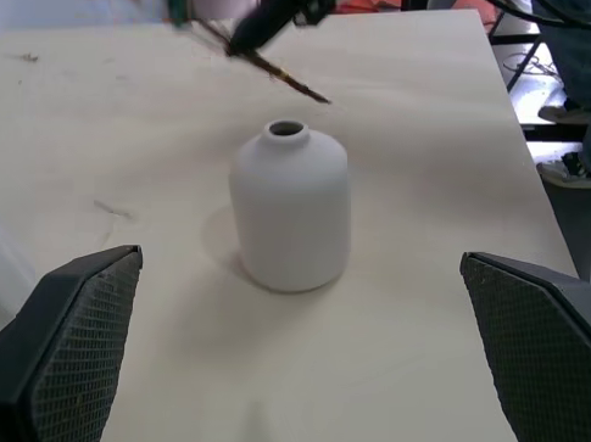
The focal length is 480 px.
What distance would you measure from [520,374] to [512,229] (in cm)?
24.8

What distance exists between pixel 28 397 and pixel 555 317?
0.074m

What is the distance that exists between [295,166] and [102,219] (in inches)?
7.13

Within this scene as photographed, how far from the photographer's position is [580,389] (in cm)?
6.7

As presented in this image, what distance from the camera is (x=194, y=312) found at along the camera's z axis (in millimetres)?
267

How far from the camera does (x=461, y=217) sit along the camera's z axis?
321 mm

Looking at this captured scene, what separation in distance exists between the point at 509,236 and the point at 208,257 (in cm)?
18.8

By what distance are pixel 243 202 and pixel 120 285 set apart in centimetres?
15.9

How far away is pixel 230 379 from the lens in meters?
0.232

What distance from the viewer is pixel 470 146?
0.393 m

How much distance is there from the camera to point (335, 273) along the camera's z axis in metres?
0.275

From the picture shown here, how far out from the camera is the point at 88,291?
0.239ft

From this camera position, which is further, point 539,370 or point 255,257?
point 255,257

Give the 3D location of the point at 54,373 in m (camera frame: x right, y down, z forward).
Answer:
(-0.032, 0.020, 0.061)

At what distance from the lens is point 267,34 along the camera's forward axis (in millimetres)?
348

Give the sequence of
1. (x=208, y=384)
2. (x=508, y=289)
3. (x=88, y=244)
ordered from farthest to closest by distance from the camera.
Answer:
1. (x=88, y=244)
2. (x=208, y=384)
3. (x=508, y=289)

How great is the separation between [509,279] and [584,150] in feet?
5.290

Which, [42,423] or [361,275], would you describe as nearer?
[42,423]

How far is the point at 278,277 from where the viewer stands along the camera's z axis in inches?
10.46

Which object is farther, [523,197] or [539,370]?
[523,197]

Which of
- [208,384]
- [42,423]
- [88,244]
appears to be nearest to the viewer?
[42,423]

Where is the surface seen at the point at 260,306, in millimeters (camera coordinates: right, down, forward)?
(-20, 48, 269)

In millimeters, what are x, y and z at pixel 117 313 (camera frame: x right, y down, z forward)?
(-33, 17, 86)
